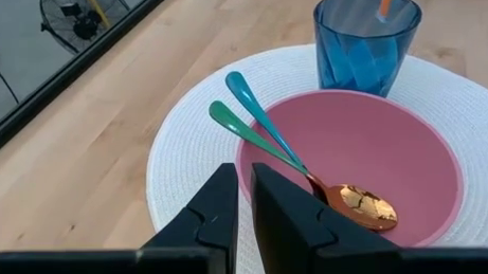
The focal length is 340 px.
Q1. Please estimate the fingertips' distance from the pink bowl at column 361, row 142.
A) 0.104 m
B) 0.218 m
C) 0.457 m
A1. B)

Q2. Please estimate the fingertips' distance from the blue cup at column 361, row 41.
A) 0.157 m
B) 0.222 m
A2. B)

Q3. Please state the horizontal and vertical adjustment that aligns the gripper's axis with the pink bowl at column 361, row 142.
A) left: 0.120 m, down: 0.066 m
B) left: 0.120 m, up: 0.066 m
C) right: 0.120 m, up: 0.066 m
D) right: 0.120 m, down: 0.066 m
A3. D)

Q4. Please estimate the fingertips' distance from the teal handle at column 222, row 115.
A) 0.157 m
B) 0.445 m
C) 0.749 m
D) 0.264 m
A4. A)

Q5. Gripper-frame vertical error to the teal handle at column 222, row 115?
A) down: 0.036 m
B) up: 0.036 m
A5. A)

